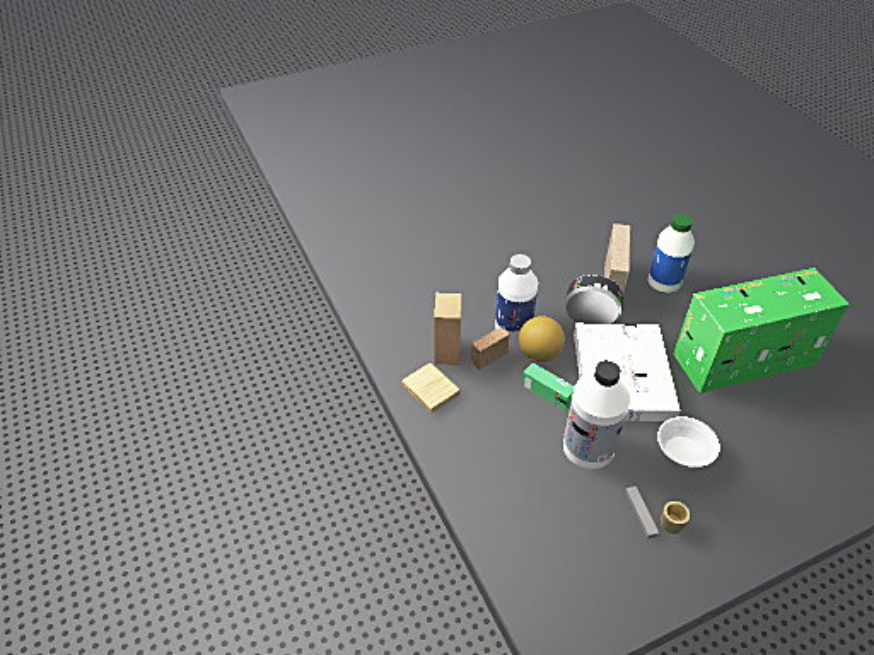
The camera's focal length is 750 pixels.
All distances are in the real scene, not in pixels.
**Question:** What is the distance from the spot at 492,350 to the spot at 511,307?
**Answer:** 6.9 cm.

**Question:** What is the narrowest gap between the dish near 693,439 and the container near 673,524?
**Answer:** 5.5 cm.

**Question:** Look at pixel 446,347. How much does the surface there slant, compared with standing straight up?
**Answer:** 0 deg.

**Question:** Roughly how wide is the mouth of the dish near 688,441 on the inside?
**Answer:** 7.5 cm.

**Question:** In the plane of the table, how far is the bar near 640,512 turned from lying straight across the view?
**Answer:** 76 deg.

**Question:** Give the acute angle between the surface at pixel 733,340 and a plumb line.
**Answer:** 1 deg.

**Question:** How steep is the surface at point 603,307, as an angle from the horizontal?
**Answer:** 90 deg.

